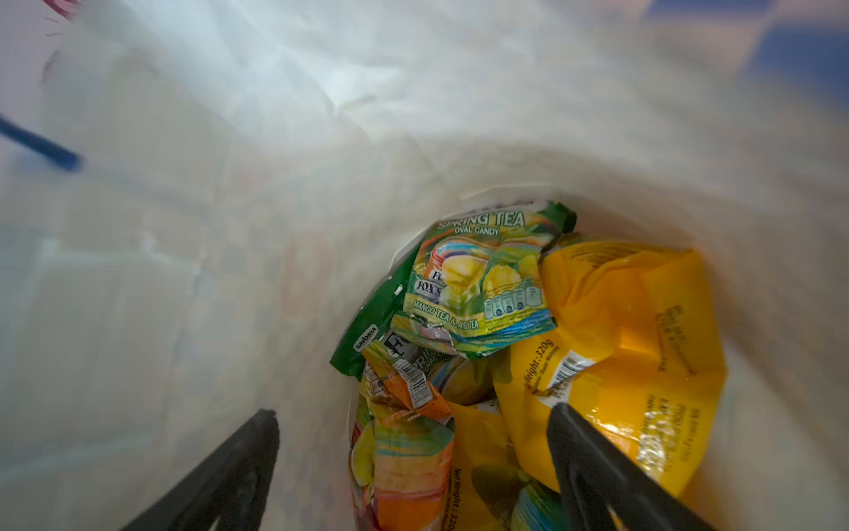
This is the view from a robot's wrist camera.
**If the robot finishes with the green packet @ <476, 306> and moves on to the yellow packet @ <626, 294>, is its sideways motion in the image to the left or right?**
Right.

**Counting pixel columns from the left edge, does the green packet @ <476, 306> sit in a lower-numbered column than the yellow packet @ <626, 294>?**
Yes.

